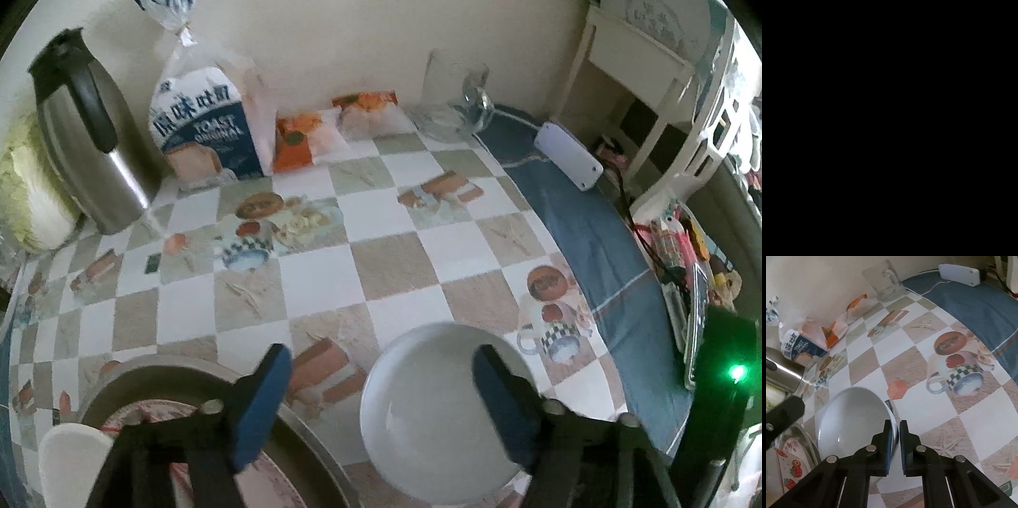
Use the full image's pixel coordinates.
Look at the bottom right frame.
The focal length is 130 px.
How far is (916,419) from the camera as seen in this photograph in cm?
15.0

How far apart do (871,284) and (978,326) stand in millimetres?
307

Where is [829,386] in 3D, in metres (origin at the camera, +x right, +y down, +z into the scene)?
(-0.142, 0.008, 0.267)

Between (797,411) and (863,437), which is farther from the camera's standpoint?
(863,437)

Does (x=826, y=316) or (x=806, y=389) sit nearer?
(x=806, y=389)

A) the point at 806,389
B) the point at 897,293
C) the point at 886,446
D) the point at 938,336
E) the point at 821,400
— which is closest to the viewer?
the point at 886,446

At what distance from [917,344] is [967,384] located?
9.9 centimetres

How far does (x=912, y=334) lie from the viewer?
21.1 centimetres

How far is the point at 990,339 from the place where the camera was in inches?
5.46

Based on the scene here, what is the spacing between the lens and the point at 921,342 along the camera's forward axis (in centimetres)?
19.4

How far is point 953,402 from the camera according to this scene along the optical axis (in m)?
0.136

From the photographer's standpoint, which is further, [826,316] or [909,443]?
[826,316]

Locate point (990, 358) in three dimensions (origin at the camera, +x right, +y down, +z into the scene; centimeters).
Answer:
(13.0, -3.3, 13.1)

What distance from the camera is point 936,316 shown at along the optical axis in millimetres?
201

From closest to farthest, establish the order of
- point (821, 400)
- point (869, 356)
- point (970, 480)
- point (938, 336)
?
1. point (970, 480)
2. point (938, 336)
3. point (869, 356)
4. point (821, 400)

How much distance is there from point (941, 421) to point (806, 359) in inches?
15.97

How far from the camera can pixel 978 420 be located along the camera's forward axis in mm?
114

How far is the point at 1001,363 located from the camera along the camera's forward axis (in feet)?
0.396

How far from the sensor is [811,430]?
24.4cm

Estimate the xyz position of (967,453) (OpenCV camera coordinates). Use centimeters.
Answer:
(8.2, 7.6, 10.4)

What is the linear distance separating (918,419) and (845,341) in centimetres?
27.3

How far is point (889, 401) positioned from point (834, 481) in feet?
0.452

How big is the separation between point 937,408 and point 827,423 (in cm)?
14.3
